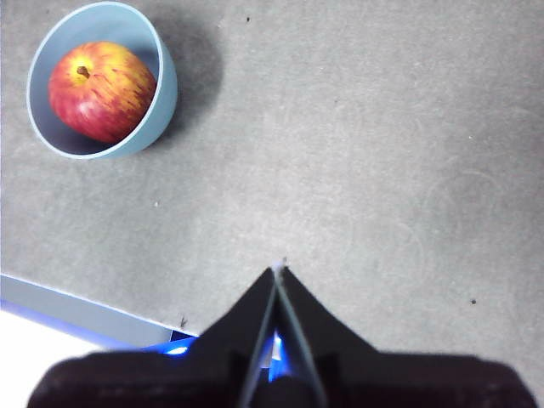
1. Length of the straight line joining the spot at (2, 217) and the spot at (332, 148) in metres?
~0.316 m
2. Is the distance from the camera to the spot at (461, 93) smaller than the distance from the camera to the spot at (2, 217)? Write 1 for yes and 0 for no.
1
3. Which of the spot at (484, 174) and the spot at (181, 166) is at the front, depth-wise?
The spot at (484, 174)
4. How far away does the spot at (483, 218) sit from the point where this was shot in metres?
~0.254 m
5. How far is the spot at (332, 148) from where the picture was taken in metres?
~0.286 m
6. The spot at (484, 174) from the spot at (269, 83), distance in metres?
~0.170 m
